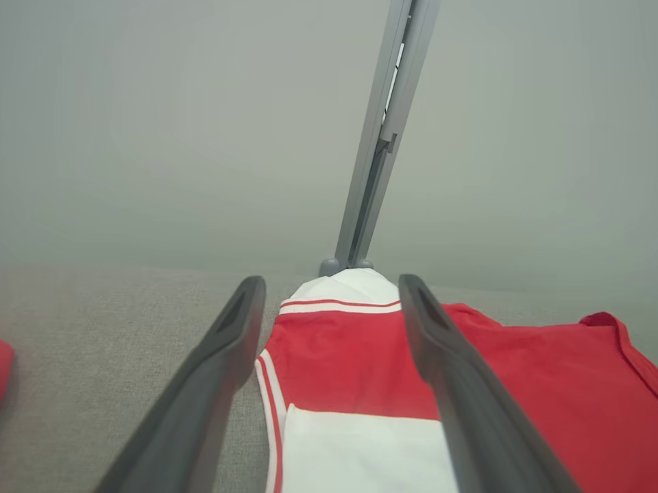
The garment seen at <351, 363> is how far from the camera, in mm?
265 millimetres.

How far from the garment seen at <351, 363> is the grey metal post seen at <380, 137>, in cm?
45.9 centimetres.

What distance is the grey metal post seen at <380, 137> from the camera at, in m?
0.612 metres.

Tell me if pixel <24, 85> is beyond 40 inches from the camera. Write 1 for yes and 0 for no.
0

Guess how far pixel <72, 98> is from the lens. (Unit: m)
0.520 metres.

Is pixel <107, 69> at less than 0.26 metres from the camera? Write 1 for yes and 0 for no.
0

